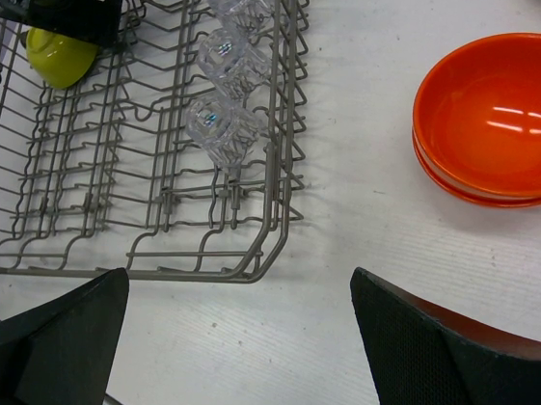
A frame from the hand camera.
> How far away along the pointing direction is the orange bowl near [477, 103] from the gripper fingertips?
Approx. 14.5 cm
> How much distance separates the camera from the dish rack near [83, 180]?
Approx. 49.2 cm
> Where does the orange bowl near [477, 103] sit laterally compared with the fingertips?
Right: 16.4 cm
